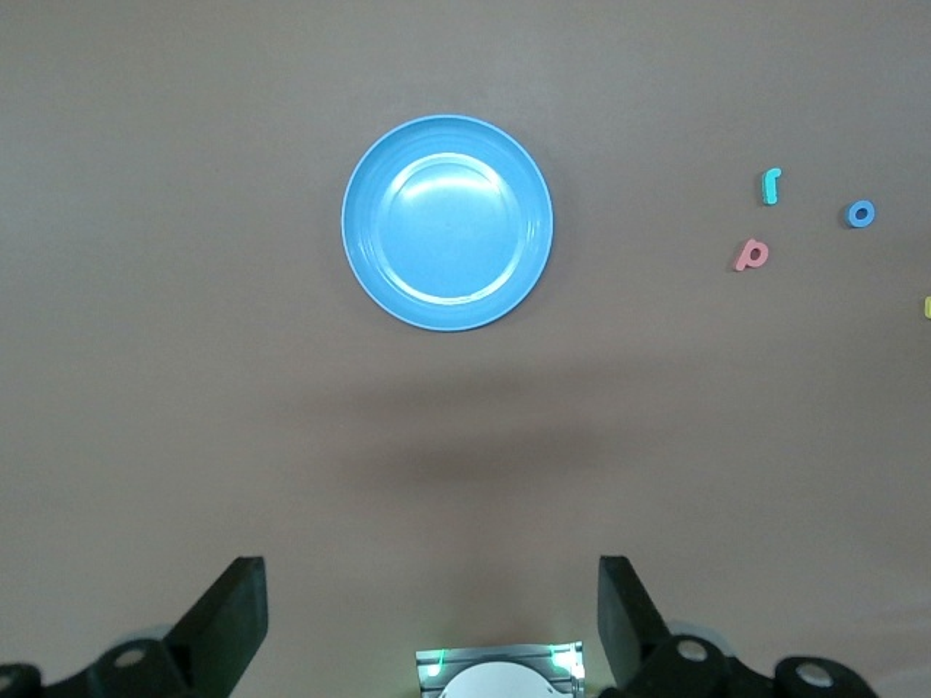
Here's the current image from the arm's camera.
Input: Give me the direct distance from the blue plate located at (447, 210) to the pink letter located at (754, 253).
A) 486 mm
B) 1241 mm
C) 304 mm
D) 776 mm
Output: C
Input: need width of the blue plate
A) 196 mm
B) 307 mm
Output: A
